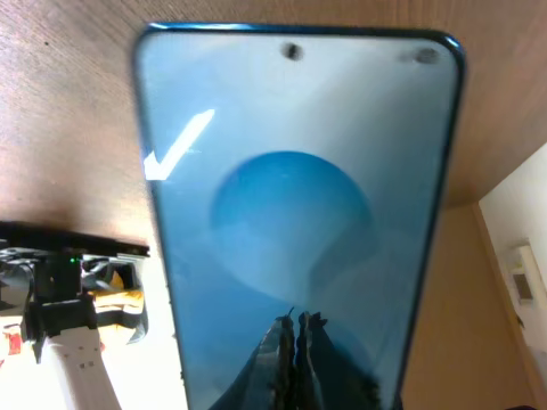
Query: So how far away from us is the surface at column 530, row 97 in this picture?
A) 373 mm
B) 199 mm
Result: A) 373 mm
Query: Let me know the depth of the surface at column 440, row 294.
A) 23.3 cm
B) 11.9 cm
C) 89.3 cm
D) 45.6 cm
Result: C) 89.3 cm
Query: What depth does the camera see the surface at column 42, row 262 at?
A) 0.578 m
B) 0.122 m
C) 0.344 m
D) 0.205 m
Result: A) 0.578 m
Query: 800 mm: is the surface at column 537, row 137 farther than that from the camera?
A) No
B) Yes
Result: A) No
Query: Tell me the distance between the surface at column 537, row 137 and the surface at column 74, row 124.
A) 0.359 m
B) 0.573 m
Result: B) 0.573 m
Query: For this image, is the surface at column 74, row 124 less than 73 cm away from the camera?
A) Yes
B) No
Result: A) Yes
